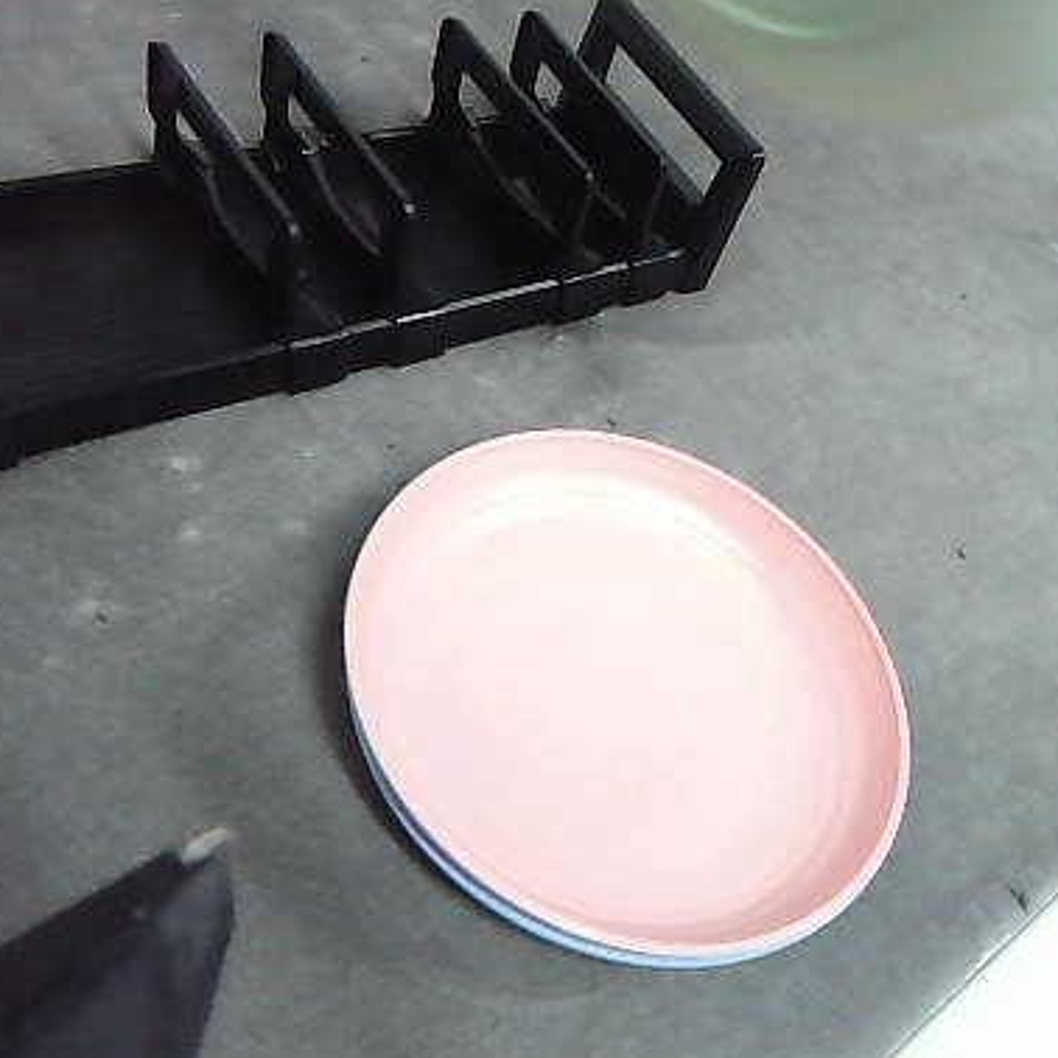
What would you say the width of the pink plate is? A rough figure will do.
~20 centimetres.
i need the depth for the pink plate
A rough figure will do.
~46 centimetres.
